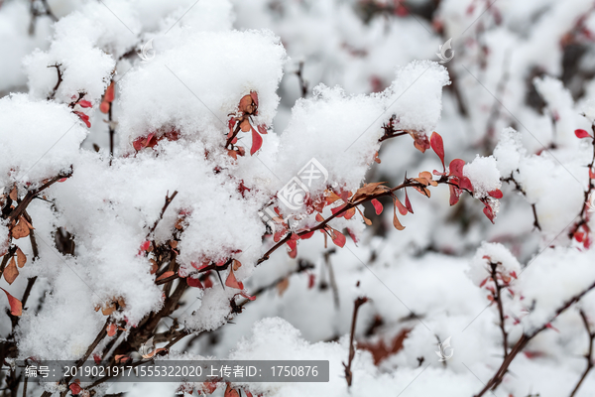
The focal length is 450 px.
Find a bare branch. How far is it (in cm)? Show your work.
Position in the image: (351, 337)
Edge pixels: (347, 386), (359, 297)
Size in pixels = sqrt((359 - 347)^2 + (386 - 297)^2) = 90 px
Physical size: about 7.5 cm
Depth = focal length * physical size / size in pixels = 450 * 7.5 / 90 = 37.5 cm
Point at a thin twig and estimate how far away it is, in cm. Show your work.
Position in the image: (500, 307)
Edge pixels: (493, 262), (505, 357)
Size in pixels = sqrt((505 - 493)^2 + (357 - 262)^2) = 96 px
Physical size: about 8.8 cm
Depth = focal length * physical size / size in pixels = 450 * 8.8 / 96 = 41.3 cm
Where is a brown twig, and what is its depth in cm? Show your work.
Position in the image: (343, 210)
Edge pixels: (256, 262), (442, 179)
Size in pixels = sqrt((442 - 256)^2 + (262 - 179)^2) = 204 px
Physical size: about 12.9 cm
Depth = focal length * physical size / size in pixels = 450 * 12.9 / 204 = 28.5 cm
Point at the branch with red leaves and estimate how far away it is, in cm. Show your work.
Position in the image: (245, 126)
Edge pixels: (236, 158), (252, 91)
Size in pixels = sqrt((252 - 236)^2 + (158 - 91)^2) = 69 px
Physical size: about 4.2 cm
Depth = focal length * physical size / size in pixels = 450 * 4.2 / 69 = 27.4 cm
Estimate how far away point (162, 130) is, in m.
0.294
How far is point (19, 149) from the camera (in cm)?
27.7
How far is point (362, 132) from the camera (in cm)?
27.8
